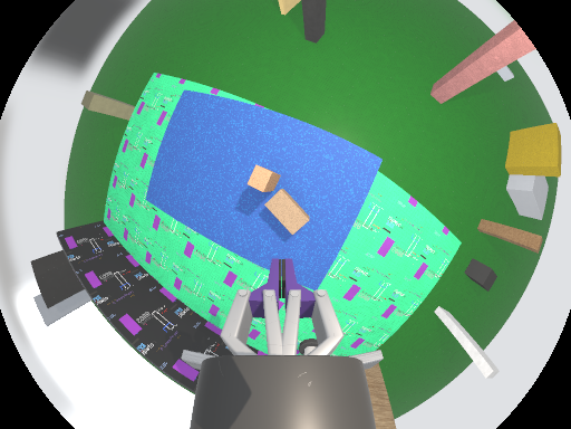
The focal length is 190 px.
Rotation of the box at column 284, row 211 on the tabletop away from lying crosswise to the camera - 47°
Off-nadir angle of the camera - 11°
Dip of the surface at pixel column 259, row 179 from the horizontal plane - 0°
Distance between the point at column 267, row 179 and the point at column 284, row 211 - 10.1 cm
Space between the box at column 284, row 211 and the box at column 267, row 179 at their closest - 1.5 cm
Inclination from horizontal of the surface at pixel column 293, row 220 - 0°
